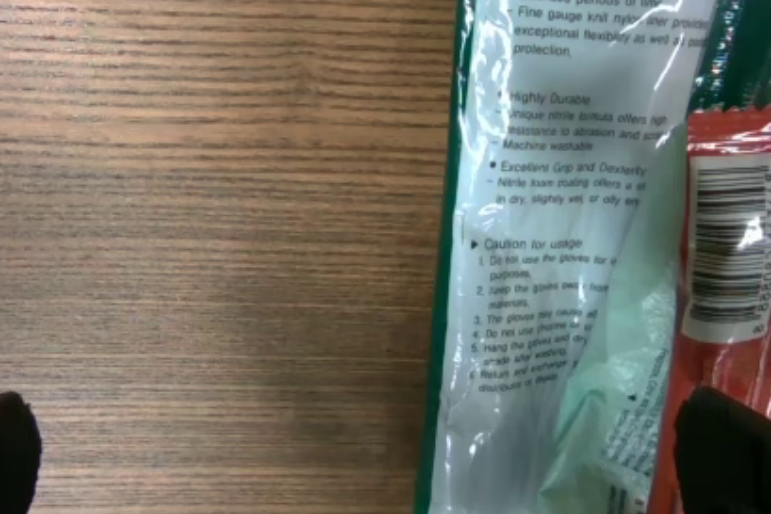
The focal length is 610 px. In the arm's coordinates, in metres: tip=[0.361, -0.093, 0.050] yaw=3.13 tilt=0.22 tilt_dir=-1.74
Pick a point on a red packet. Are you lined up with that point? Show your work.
Red packet: pixel (764, 200)
Where the gripper would land: (345, 286)
Gap right in the picture ≈ 0.069 m
Gap up in the picture ≈ 0.034 m
Picture right, in the arm's axes = (cos(yaw), sin(yaw)) = (cos(3.13), sin(3.13)) = (-1.000, 0.012)
Picture up, in the arm's axes = (-sin(yaw), cos(yaw)) = (-0.012, -1.000)
Move = gap right × picture right + gap up × picture up = 0.069 × (-1.000, 0.012) + 0.034 × (-0.012, -1.000) = (-0.069, -0.033) m
New position = tip + move = (0.361, -0.093) + (-0.069, -0.033) = (0.292, -0.126) m
Length of the move = √((-0.069)² + (-0.033)²) = 0.076 m
Lined up (within 0.02 m)? 0.076 ≥ 0.02, so no
